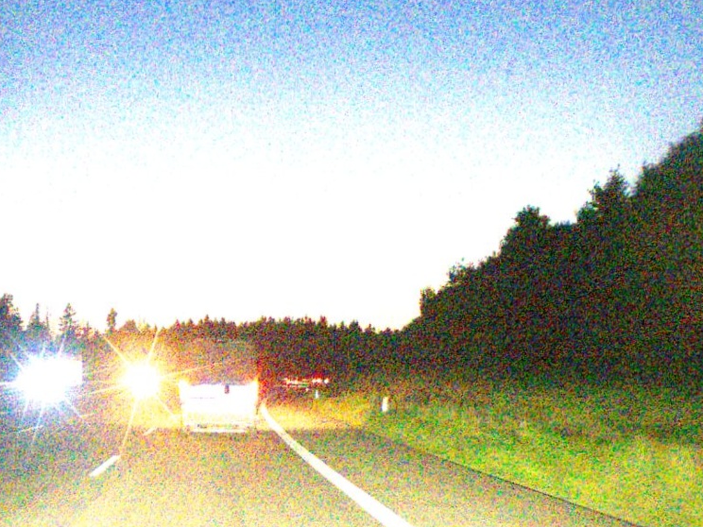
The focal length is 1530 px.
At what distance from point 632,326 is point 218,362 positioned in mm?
11252

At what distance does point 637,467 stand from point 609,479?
2.19 feet

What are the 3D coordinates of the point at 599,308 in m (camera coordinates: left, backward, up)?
(-8.27, -51.93, -1.47)

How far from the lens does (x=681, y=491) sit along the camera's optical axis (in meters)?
18.3

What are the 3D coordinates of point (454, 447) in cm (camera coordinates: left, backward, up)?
(-225, -3326, -381)

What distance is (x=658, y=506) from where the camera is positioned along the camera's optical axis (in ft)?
59.7

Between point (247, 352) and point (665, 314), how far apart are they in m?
10.7

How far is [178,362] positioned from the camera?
37718 mm

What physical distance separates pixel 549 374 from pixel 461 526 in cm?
2400

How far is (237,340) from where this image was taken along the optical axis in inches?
1492

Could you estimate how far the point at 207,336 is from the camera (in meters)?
37.8

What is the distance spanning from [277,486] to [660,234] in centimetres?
3626

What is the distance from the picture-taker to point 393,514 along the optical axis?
59.1 ft

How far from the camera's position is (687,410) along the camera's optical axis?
93.9 ft

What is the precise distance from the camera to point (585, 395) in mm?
36201

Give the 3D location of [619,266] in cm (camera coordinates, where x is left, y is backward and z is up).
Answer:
(-968, -5647, -17)

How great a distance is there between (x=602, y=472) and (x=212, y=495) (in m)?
5.24

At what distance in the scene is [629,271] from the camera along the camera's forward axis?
182 feet
